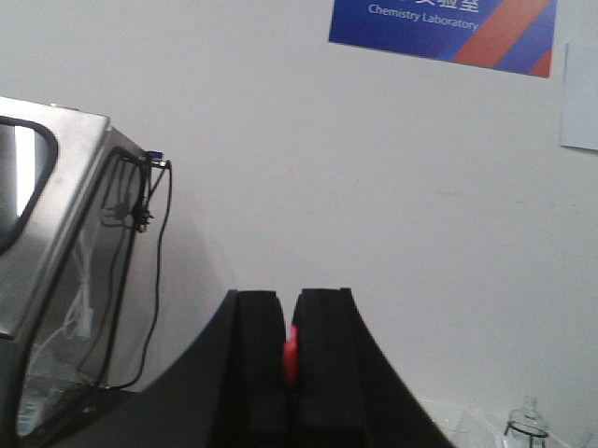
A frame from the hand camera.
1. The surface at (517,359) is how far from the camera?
About 1152 millimeters.
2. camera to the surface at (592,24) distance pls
About 1238 millimeters.
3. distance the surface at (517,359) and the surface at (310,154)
About 727 millimeters.
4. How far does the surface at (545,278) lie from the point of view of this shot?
About 1171 millimeters.
